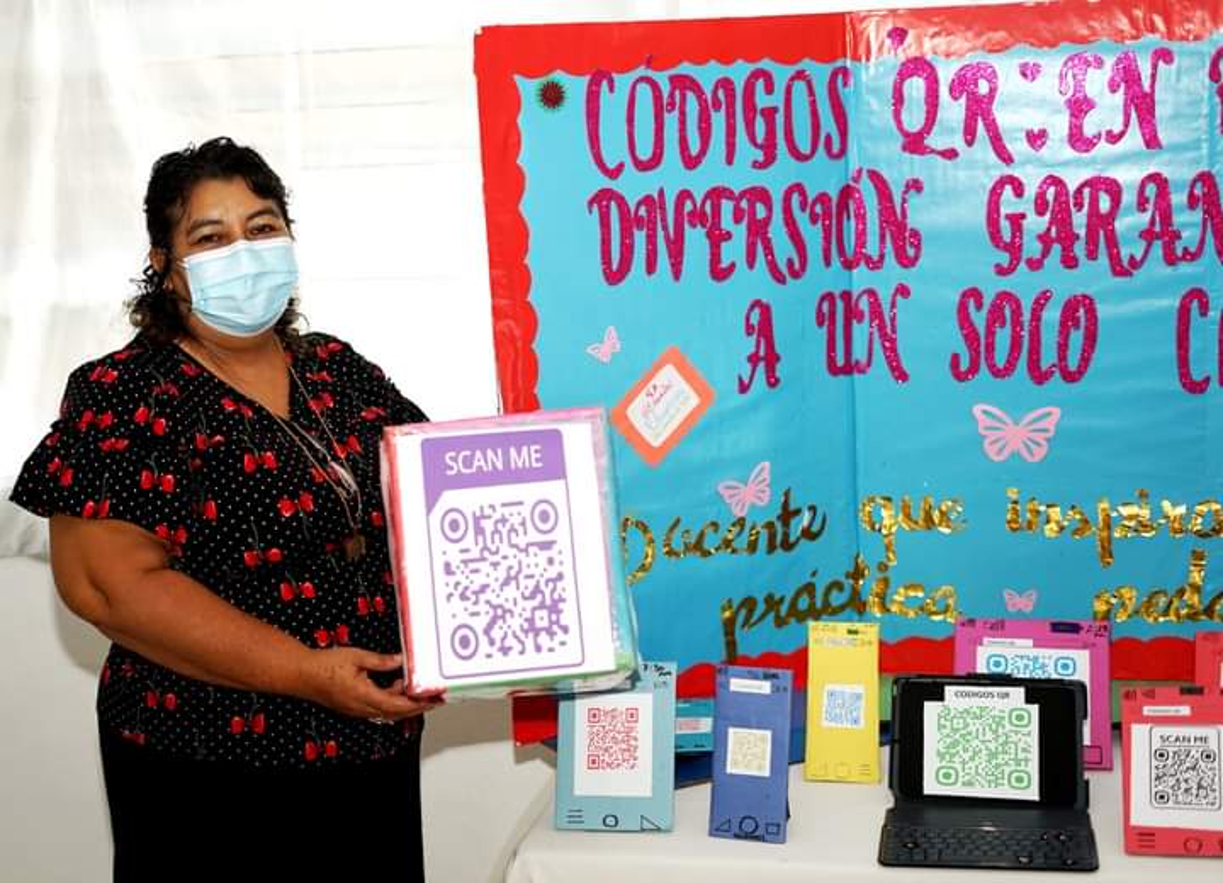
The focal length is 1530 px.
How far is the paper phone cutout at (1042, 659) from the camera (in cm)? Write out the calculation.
Opposite edges: (953, 670), (1110, 670)
Physical size ≈ 23.8 cm
Apparent size = 1110 - 953 = 157 px
Distance = focal length · physical size / apparent size = 1530 · 23.8 / 157 = 231.9 cm
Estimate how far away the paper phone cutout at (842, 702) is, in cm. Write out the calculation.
Opposite edges: (842, 621), (842, 782)
Physical size ≈ 24.5 cm
Apparent size = 782 - 621 = 161 px
Distance = focal length · physical size / apparent size = 1530 · 24.5 / 161 = 232.8 cm
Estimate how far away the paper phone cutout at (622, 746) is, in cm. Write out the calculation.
Opposite edges: (642, 662), (642, 832)
Physical size ≈ 24.5 cm
Apparent size = 832 - 662 = 170 px
Distance = focal length · physical size / apparent size = 1530 · 24.5 / 170 = 220.5 cm
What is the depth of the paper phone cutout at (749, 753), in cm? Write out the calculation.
Opposite edges: (756, 667), (747, 840)
Physical size ≈ 24.2 cm
Apparent size = √((756 - 747)² + (840 - 667)²) = 173 px
Distance = focal length · physical size / apparent size = 1530 · 24.2 / 173 = 214.0 cm
